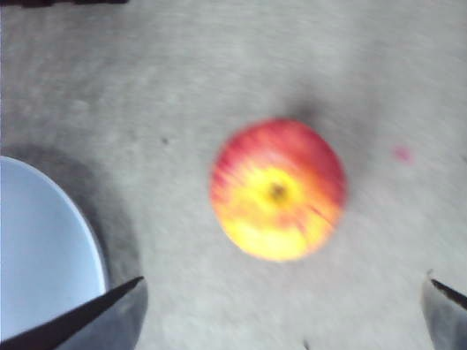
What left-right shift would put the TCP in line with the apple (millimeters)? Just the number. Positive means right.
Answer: -6
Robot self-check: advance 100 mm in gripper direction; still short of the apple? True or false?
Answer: false
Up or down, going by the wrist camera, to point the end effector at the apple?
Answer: up
